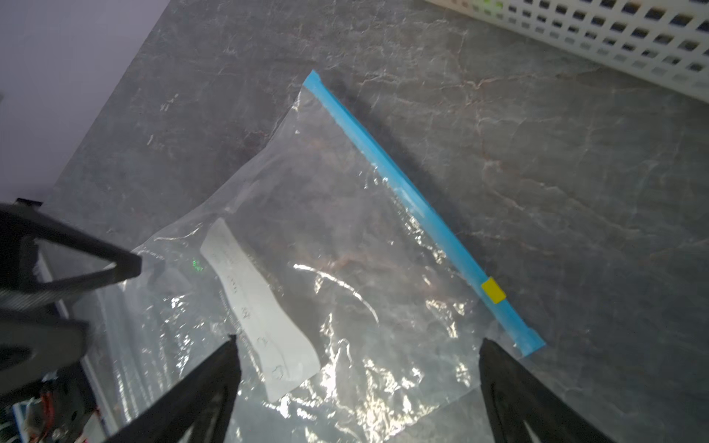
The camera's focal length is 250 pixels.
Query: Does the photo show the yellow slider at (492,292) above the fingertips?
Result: yes
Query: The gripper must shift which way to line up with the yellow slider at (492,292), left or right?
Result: right
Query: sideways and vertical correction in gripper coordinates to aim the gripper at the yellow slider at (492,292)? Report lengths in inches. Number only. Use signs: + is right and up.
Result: [3.5, -1.1]
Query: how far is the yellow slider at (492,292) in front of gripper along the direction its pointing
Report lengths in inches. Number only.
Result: 2.4
